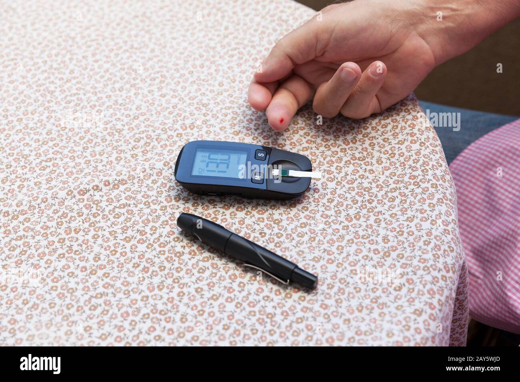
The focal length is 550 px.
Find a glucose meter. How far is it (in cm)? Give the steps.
Pixel: (242, 170)
Edge pixels: (176, 164), (319, 176)
Span in the image = sqrt((319 - 176)**2 + (176 - 164)**2) = 144 px
True span ~ 10.2 cm
Distance = focal length * true span / span in the image = 550 * 10.2 / 144 = 39.0 cm
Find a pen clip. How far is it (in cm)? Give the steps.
Pixel: (268, 273)
Edge pixels: (244, 264), (289, 283)
Span in the image = sqrt((289 - 244)**2 + (283 - 264)**2) = 49 px
True span ~ 3.1 cm
Distance = focal length * true span / span in the image = 550 * 3.1 / 49 = 34.8 cm
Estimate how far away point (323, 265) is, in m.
0.364
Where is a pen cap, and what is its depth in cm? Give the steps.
Pixel: (204, 230)
Edge pixels: (177, 217), (227, 241)
Span in the image = sqrt((227 - 177)**2 + (241 - 217)**2) = 55 px
True span ~ 3.7 cm
Distance = focal length * true span / span in the image = 550 * 3.7 / 55 = 37.0 cm
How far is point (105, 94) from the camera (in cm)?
46.4
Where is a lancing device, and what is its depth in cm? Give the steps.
Pixel: (245, 250)
Edge pixels: (178, 218), (315, 286)
Span in the image = sqrt((315 - 178)**2 + (286 - 218)**2) = 153 px
True span ~ 10.0 cm
Distance = focal length * true span / span in the image = 550 * 10.0 / 153 = 35.9 cm
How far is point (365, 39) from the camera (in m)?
0.445
